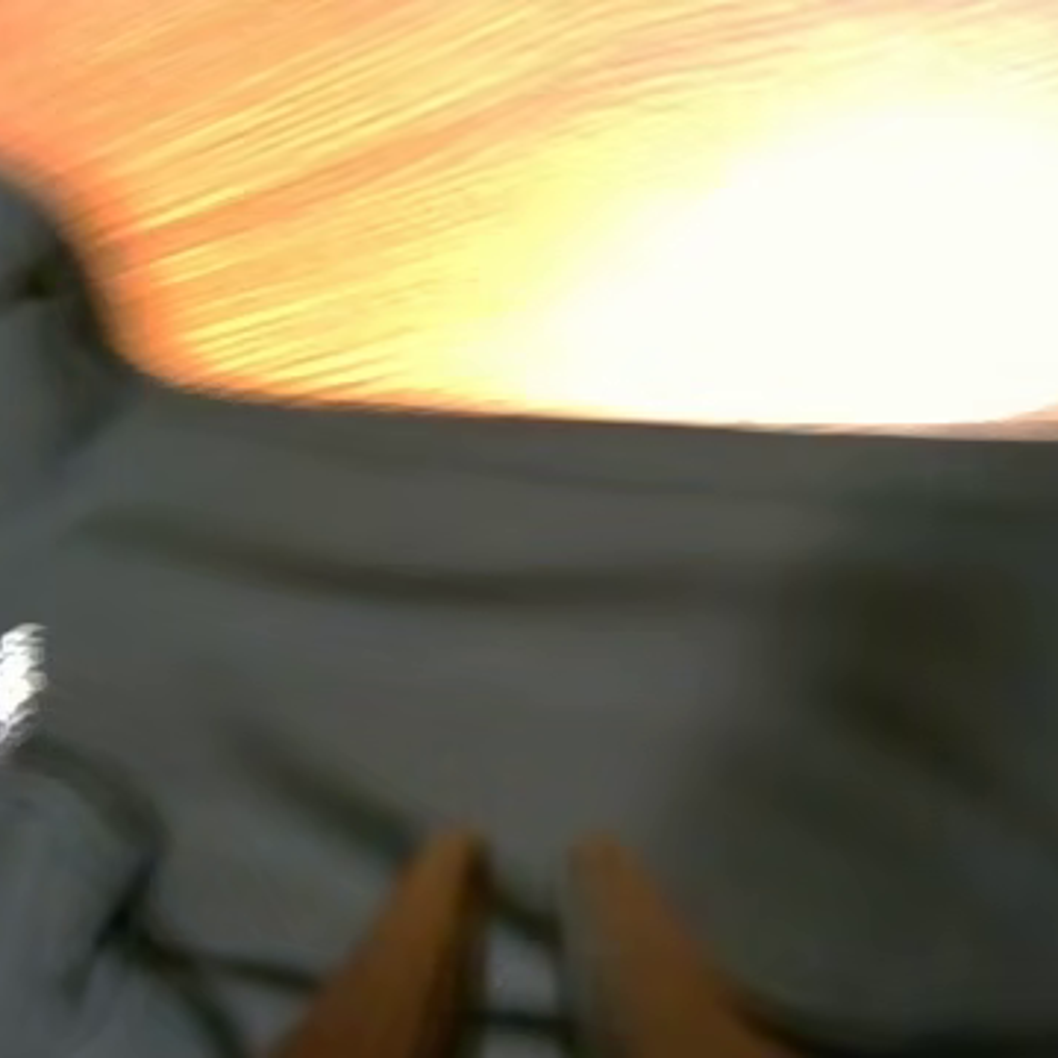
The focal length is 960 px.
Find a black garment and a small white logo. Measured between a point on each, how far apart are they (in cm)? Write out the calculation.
Black garment: pixel (1000, 709), depth: about 22.8 cm
Small white logo: pixel (1, 689), depth: about 33.9 cm
Gap across the image: about 30.1 cm
Depth gap = 33.9 - 22.8 = 11.1 cm
Distance = sqrt(gap across the image^2 + depth gap^2) = sqrt(30.1^2 + 11.1^2) = 32.1 cm
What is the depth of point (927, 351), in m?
0.23
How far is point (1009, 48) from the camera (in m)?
0.23
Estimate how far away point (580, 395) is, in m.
0.27
